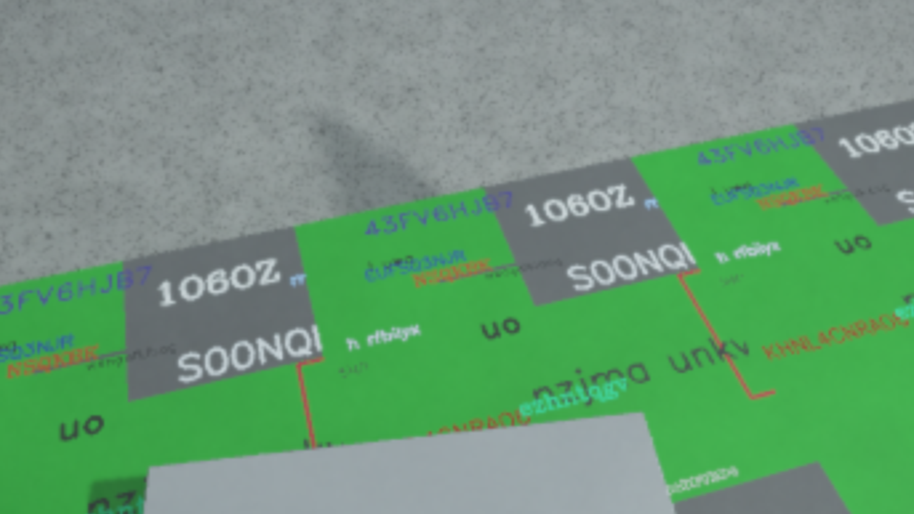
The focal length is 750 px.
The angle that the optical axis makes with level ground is 52 deg.
